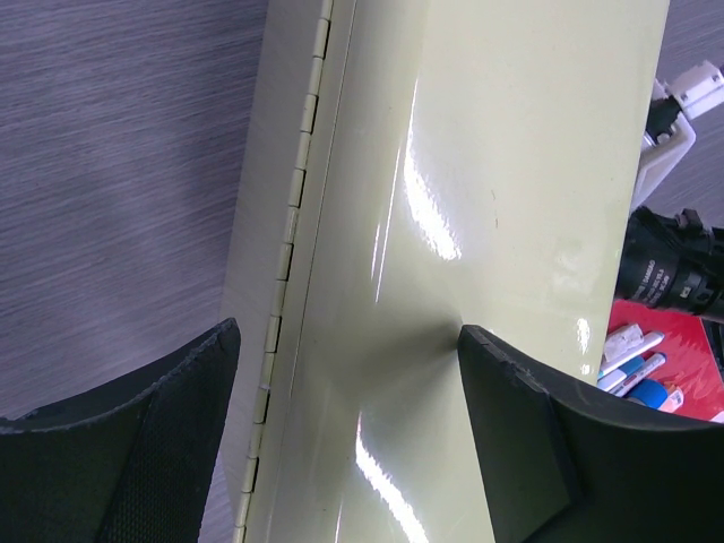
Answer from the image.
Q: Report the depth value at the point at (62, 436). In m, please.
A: 0.057 m
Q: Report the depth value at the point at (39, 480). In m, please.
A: 0.053 m
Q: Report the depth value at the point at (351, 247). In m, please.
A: 0.130 m
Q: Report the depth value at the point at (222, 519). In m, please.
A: 0.326 m
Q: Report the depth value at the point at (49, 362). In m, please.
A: 0.273 m
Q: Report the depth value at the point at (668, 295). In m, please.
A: 0.260 m
